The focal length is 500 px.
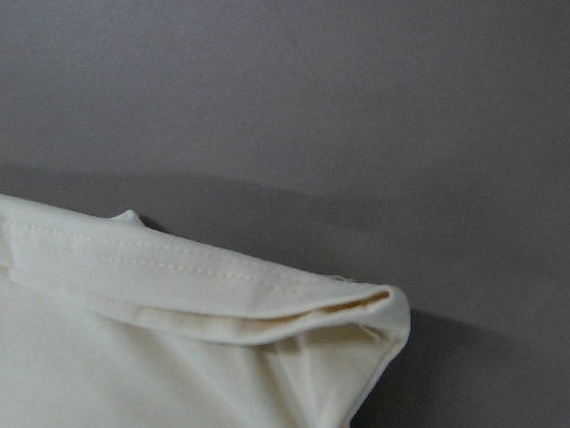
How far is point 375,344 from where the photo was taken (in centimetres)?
16.3

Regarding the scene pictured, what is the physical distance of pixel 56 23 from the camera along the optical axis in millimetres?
202

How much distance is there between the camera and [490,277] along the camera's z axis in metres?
0.175

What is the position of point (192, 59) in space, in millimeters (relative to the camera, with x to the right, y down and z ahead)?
(-35, -59, 191)

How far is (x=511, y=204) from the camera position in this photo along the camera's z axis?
170mm

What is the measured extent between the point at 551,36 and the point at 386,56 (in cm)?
5.3

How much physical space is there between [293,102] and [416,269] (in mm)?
75

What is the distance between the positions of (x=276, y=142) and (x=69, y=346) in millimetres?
111

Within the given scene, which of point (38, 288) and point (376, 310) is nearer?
point (376, 310)

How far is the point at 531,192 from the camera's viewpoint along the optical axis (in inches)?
6.64

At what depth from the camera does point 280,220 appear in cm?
19.0

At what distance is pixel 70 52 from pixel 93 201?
0.061 m

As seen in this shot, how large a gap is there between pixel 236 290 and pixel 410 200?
0.223 feet

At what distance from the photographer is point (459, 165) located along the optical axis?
173mm

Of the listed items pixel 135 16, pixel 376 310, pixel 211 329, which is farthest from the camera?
pixel 135 16

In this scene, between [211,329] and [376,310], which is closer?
[376,310]

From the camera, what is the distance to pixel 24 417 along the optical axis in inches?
7.94

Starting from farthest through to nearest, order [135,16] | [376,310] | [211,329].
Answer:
[135,16]
[211,329]
[376,310]

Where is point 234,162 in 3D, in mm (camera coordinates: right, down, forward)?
(-19, -20, 191)

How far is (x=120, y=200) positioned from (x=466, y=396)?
0.150 meters

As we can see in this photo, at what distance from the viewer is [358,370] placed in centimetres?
16.2

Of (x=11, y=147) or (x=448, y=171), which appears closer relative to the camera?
(x=448, y=171)

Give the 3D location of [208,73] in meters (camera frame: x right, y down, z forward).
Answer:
(-0.029, -0.053, 0.190)
